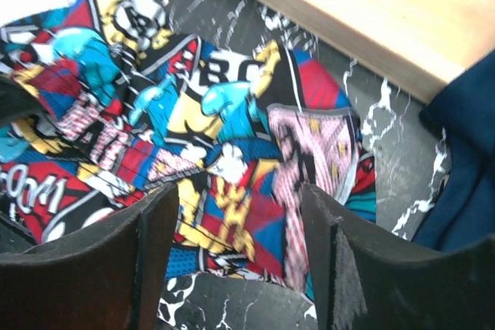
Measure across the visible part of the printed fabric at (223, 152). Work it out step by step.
Actual size ≈ 29.9 cm
Edges: (39, 101), (375, 194)
Apparent size = √((375 − 39)² + (194 − 101)²) = 349 px
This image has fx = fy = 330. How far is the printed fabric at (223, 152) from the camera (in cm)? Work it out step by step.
Distance from the camera = focal length × actual size / apparent size = 330 × 29.9 / 349 = 28.3 cm
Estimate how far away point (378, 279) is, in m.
0.064
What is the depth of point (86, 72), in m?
0.308
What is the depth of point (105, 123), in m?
0.314
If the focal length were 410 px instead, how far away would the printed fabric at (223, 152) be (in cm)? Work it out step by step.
Distance from the camera = focal length × actual size / apparent size = 410 × 29.9 / 349 = 35.1 cm
